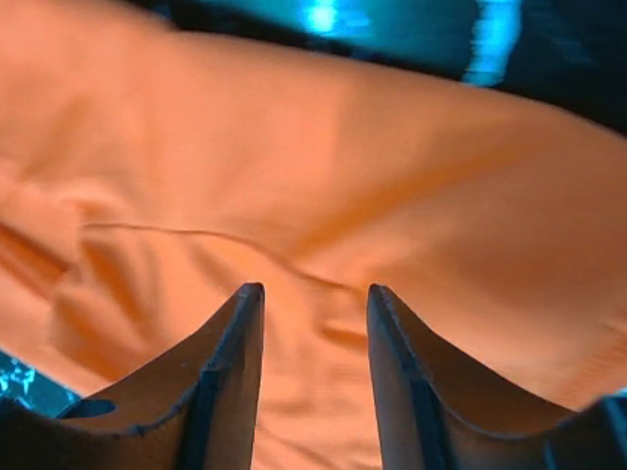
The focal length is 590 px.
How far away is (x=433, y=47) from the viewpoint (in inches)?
6.24

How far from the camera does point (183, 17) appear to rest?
0.615 ft

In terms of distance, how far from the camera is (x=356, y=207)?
183 millimetres

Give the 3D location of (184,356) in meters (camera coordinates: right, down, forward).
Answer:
(-0.021, 0.020, 0.098)

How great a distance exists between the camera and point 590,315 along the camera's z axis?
0.517 ft

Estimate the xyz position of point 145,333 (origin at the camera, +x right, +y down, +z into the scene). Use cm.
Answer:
(-6.9, 4.0, 24.2)

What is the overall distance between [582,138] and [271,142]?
9.4 cm

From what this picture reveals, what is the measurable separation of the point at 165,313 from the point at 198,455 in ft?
0.566

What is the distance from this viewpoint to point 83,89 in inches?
8.65

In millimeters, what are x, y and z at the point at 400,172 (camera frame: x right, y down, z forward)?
(26, -18, 173)

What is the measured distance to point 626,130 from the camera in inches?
5.83

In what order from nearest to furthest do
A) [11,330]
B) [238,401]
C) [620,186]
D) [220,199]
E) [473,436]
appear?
[473,436] → [238,401] → [620,186] → [220,199] → [11,330]

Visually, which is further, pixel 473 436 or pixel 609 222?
pixel 609 222

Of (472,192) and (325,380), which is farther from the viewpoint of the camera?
(325,380)

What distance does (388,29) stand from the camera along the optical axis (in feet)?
0.529

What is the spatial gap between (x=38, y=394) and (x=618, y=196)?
0.381 metres

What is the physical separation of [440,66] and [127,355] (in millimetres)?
169

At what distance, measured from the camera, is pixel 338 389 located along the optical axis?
0.726ft

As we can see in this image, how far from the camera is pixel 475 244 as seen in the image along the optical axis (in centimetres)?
16.3

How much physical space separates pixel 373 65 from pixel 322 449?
0.514ft

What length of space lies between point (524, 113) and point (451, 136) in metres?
0.021

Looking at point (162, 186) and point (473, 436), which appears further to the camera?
point (162, 186)

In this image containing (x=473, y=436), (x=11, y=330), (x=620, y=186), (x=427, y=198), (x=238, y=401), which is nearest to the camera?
(x=473, y=436)
